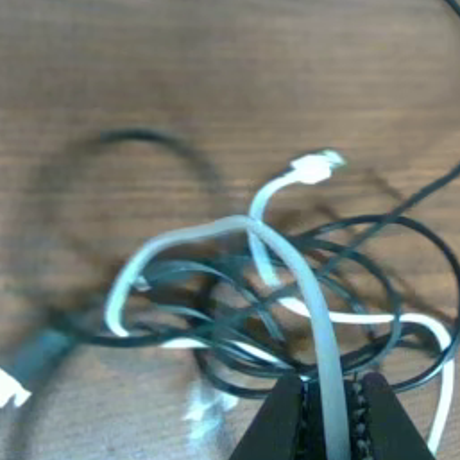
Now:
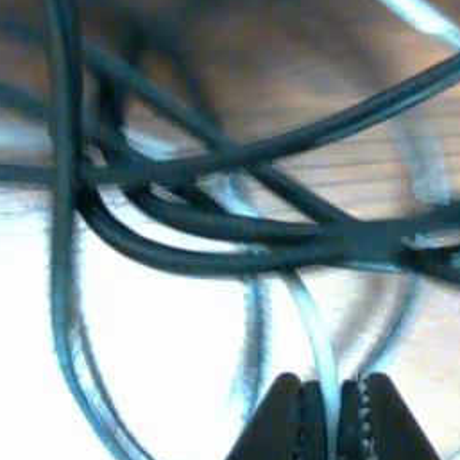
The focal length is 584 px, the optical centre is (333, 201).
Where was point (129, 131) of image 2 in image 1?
[212, 372]
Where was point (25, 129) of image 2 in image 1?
[168, 377]
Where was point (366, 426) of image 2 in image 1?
on the gripper
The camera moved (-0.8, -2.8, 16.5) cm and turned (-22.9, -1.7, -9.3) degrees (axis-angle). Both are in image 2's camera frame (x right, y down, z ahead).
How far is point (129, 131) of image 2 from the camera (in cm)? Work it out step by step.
Match in image 1: (212, 372)
Lens distortion: small
With the camera's turn undone = (212, 372) rotated by (22.9, 1.7, 9.3) degrees = (227, 115)
Shift in x = 227 - 129 = 98 px
Pixels from centre = 227 - 333 = -106 px
Depth = (focal length * move right - pixels from centre * move ahead) / shift = (584 * (-0.8) - (-106) * 16.5) / 98 = (-467.2 - (-1749)) / 98 = 1281.8 / 98 = 13.1 cm
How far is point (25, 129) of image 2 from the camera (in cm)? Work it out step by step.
Match in image 1: (168, 377)
Lens distortion: small
With the camera's turn undone = (168, 377) rotated by (22.9, 1.7, 9.3) degrees = (185, 112)
Shift in x = 185 - 25 = 160 px
Pixels from centre = 185 - 333 = -148 px
Depth = (focal length * move right - pixels from centre * move ahead) / shift = (584 * (-0.8) - (-148) * 16.5) / 160 = (-467.2 - (-2442)) / 160 = 1974.8 / 160 = 12.3 cm
